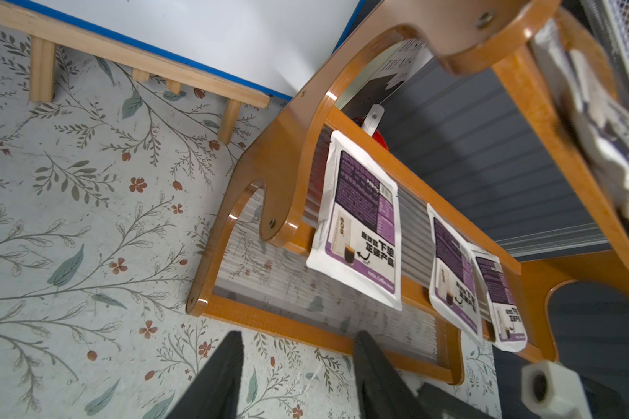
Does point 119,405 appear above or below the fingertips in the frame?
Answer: Below
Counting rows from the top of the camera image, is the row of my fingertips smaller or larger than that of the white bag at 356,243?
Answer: Larger
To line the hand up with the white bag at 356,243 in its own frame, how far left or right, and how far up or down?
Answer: Right: 0.047 meters, down: 0.032 meters
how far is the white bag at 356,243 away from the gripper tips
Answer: Approximately 0.116 meters
